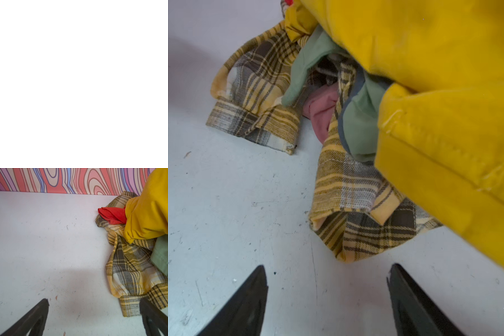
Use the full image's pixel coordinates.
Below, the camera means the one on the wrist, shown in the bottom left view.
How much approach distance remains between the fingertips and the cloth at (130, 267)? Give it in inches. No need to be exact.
Something like 5 in.
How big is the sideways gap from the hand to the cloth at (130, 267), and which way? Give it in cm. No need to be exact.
Should be 9 cm to the right.
